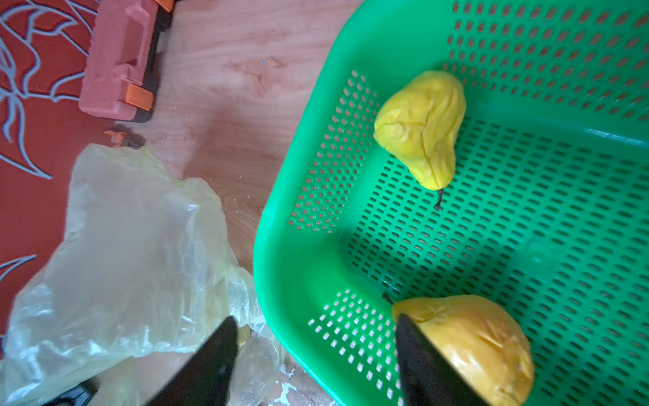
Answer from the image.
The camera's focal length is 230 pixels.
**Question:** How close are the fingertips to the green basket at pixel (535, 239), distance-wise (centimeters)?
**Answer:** The fingertips are 19.5 cm from the green basket at pixel (535, 239).

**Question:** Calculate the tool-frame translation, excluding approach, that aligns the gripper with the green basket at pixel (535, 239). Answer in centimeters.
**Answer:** The sideways and vertical offset from the gripper's axis to the green basket at pixel (535, 239) is 17.3 cm right and 2.1 cm down.

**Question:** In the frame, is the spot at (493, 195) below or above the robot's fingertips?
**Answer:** The spot at (493, 195) appears above the robot's fingertips in the frame.

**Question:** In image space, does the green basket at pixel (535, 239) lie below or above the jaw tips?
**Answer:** The green basket at pixel (535, 239) appears above the jaw tips in the picture.

